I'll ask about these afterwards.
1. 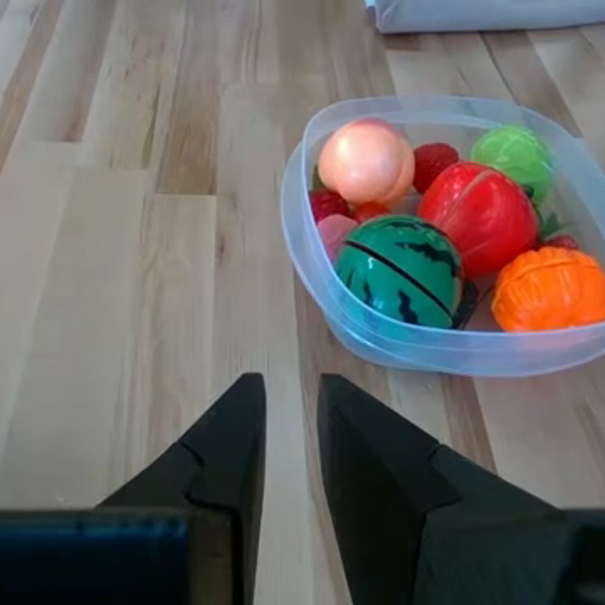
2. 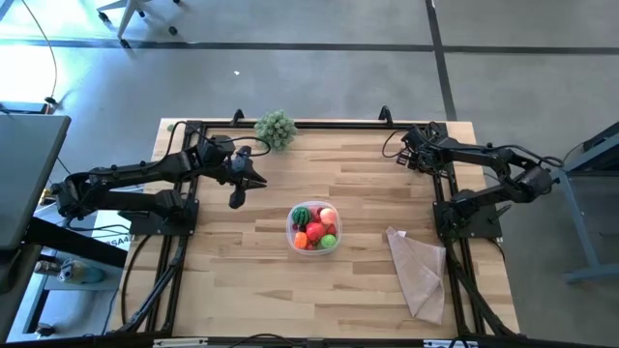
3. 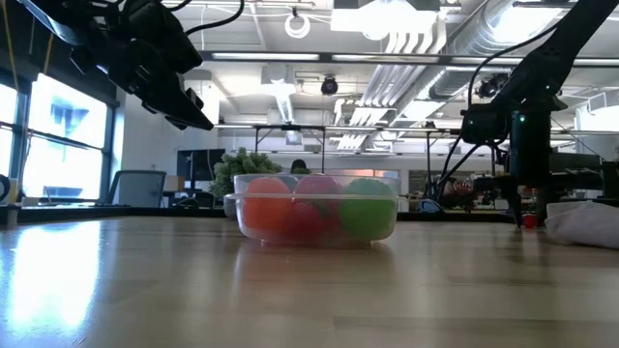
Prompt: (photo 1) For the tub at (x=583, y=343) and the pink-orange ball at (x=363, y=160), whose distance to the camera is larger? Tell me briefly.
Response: The pink-orange ball.

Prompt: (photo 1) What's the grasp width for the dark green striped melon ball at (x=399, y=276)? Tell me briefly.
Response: About 5.7cm.

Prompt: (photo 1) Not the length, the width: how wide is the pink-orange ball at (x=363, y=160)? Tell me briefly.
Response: Probably around 5.2cm.

